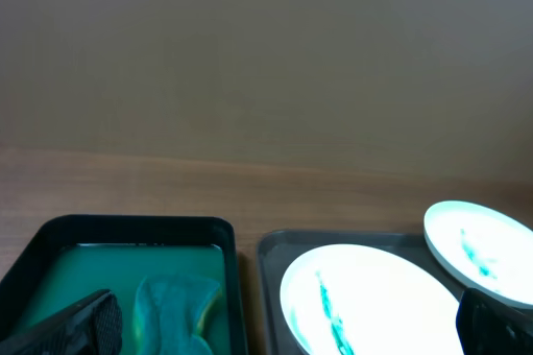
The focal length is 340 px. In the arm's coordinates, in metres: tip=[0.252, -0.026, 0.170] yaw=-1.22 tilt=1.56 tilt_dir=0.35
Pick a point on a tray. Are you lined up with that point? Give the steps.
Tray: pixel (285, 244)
Going straight down, the gripper lands: below the picture
Offset right in the picture ≈ 0.023 m
Offset up in the picture ≈ 0.273 m
Picture right, in the arm's axes = (cos(yaw), sin(yaw)) = (cos(-1.22), sin(-1.22)) = (0.344, -0.939)
Picture up, in the arm's axes = (-sin(yaw), cos(yaw)) = (0.939, 0.344)
Move = offset right · picture right + offset up · picture up = 0.023 · (0.344, -0.939) + 0.273 · (0.939, 0.344) = (0.264, 0.072) m
New position = tip + move = (0.252, -0.026) + (0.264, 0.072) = (0.516, 0.046) m
Length of the move = √(0.264² + 0.072²) = 0.274 m
Lined up (within 0.02 m)? 0.274 ≥ 0.02, so no
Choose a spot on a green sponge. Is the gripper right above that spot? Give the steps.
Green sponge: pixel (176, 297)
Going straight down, the gripper lands: below the picture
Offset right in the picture ≈ -0.070 m
Offset up in the picture ≈ 0.140 m
Picture right, in the arm's axes = (cos(yaw), sin(yaw)) = (cos(-1.22), sin(-1.22)) = (0.344, -0.939)
Picture up, in the arm's axes = (-sin(yaw), cos(yaw)) = (0.939, 0.344)
Move = offset right · picture right + offset up · picture up = -0.070 · (0.344, -0.939) + 0.140 · (0.939, 0.344) = (0.107, 0.114) m
New position = tip + move = (0.252, -0.026) + (0.107, 0.114) = (0.359, 0.088) m
Length of the move = √(0.107² + 0.114²) = 0.156 m
Lined up (within 0.02 m)? 0.156 ≥ 0.02, so no
